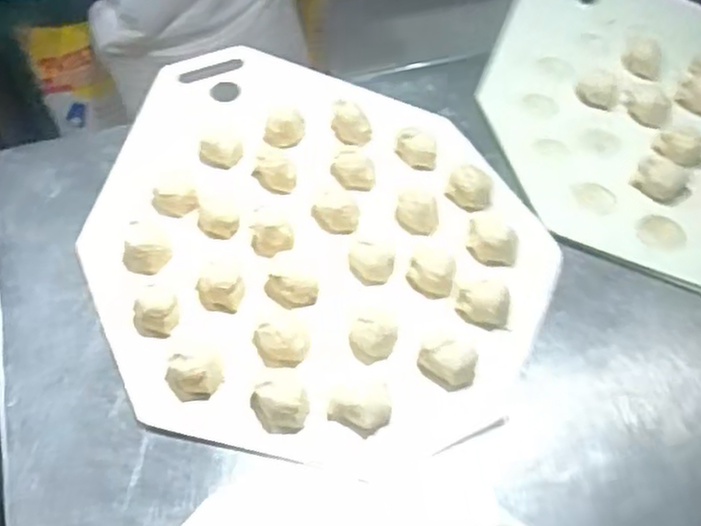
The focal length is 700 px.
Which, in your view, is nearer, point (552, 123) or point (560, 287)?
point (560, 287)

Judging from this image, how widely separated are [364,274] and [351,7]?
158.8 cm

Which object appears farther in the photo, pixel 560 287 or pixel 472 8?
pixel 472 8

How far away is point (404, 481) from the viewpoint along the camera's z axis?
535 millimetres

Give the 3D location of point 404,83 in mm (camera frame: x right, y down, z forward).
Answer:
(61, -202, 791)

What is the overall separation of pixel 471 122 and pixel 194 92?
0.304 m

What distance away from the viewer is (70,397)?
567 millimetres

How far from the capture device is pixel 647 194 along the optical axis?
67.1 cm

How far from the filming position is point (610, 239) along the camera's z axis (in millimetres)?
651

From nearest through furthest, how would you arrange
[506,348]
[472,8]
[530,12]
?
[506,348] → [530,12] → [472,8]

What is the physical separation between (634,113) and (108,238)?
0.548 metres

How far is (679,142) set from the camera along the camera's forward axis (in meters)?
0.688

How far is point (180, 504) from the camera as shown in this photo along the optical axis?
514 millimetres

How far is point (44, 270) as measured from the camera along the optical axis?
25.33 inches

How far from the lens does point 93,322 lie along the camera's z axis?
61.0cm

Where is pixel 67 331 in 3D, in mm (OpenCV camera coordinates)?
(-242, 59, 602)

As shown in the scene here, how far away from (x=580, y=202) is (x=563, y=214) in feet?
0.074

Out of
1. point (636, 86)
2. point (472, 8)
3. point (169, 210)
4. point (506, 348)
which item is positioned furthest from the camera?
point (472, 8)

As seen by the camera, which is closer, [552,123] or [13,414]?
[13,414]

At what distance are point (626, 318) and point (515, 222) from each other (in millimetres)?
130

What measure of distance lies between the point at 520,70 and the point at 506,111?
6.6 cm

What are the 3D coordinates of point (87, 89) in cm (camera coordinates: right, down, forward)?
(-56.8, -37.5, 151.5)

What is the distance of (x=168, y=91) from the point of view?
0.767 m
